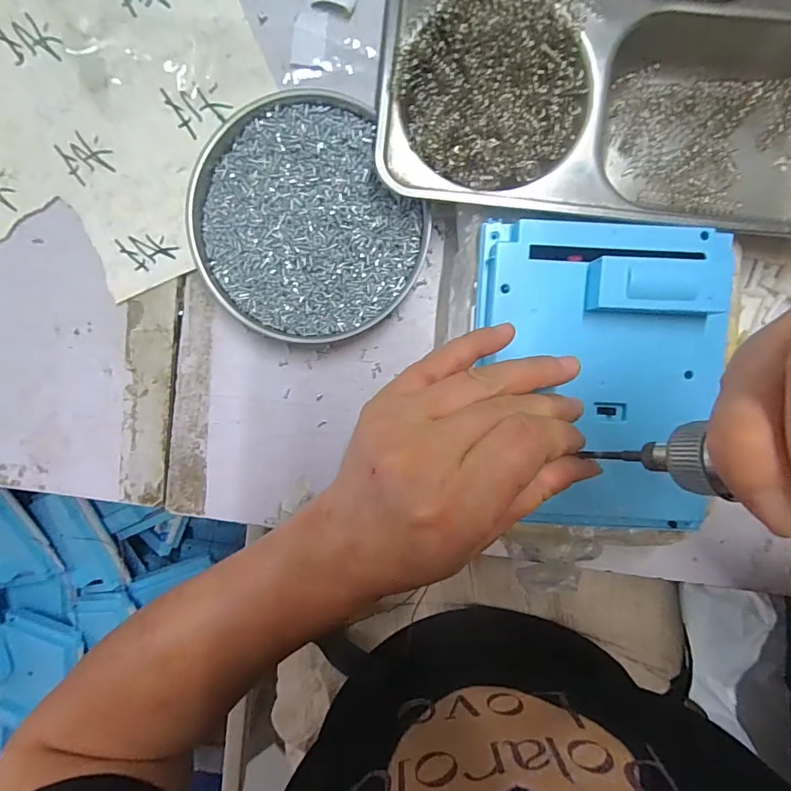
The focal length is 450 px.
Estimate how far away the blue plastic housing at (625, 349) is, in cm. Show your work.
Edges: (599, 221), (599, 527)
Real size: about 15.7 cm
Size in pixels = 527 - 221 = 306 px
Depth = focal length * real size / size in pixels = 450 * 15.7 / 306 = 23.1 cm
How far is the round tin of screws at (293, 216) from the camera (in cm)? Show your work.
Edges: (307, 90), (307, 344)
Real size: about 15.2 cm
Size in pixels = 344 - 90 = 254 px
Depth = focal length * real size / size in pixels = 450 * 15.2 / 254 = 26.9 cm
